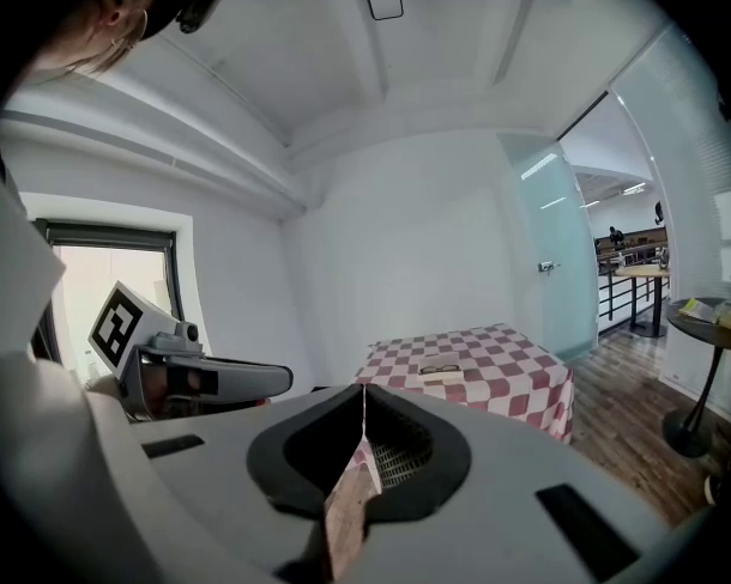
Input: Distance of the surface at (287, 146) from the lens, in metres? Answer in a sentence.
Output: The scene depth at the surface at (287, 146) is 1.87 metres.
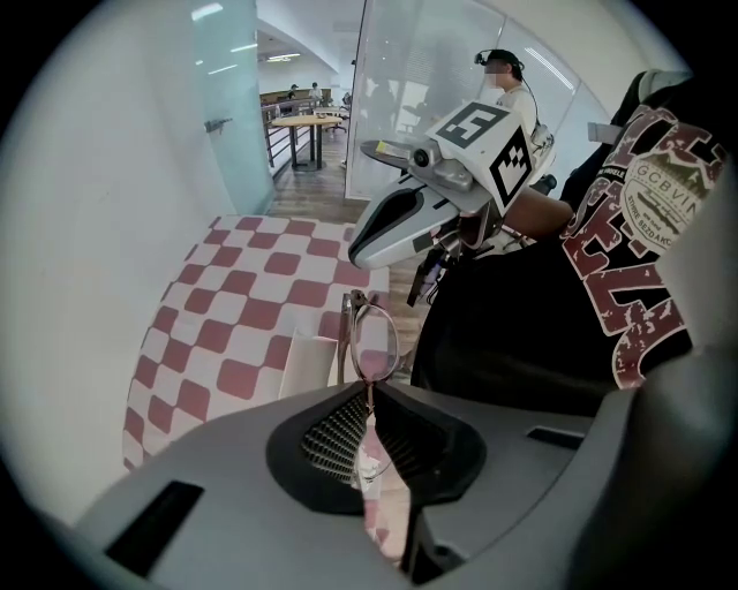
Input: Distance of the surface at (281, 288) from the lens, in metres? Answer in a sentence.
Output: The scene depth at the surface at (281, 288) is 0.37 metres.
